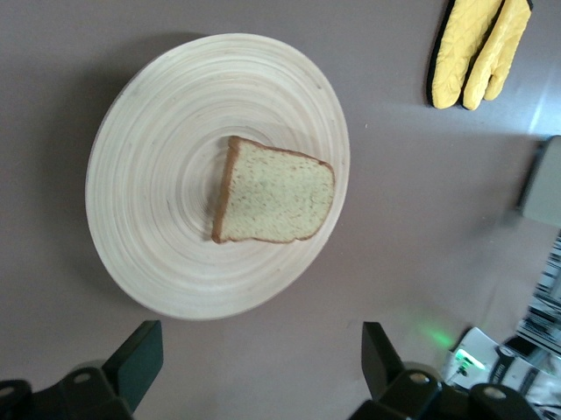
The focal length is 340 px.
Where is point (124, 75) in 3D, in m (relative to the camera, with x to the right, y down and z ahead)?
(-0.142, -0.124, 0.302)

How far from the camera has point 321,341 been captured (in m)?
0.62

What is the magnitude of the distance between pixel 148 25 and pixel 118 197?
0.511 feet

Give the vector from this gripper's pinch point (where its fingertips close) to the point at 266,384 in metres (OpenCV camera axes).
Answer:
(-0.017, 0.223, 0.400)

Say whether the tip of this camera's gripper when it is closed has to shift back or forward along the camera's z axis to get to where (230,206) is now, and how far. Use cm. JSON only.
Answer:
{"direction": "forward", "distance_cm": 21.2}

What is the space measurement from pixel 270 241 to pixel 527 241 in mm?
1140

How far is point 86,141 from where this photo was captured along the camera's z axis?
301mm

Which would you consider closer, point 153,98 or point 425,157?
point 153,98

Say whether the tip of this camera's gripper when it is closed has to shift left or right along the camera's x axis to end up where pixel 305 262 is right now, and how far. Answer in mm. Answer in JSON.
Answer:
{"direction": "right", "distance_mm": 41}

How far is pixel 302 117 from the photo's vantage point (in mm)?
397

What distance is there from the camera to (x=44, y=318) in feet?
1.07

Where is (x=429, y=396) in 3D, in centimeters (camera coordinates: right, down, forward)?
(4.2, 5.2, 9.6)

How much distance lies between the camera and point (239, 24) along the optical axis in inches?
13.76

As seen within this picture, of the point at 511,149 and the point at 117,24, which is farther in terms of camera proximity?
the point at 511,149

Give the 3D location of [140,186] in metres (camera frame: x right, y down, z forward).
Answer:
(-0.136, -0.026, 0.322)

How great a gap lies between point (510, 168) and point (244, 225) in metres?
0.81

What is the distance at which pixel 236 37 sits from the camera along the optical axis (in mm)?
305

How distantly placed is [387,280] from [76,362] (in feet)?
1.78

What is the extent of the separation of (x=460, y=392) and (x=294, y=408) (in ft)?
2.04

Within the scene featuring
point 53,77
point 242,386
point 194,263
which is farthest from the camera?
point 242,386

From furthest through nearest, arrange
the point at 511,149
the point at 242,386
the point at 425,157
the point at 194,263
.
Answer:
the point at 511,149 → the point at 425,157 → the point at 242,386 → the point at 194,263

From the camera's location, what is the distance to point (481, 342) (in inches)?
41.66

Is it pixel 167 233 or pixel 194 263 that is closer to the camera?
pixel 167 233

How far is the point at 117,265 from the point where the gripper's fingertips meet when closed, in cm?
21.5

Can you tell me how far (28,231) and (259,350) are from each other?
35.5 centimetres

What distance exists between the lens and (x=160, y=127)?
310 mm

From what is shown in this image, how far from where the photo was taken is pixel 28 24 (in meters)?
0.25
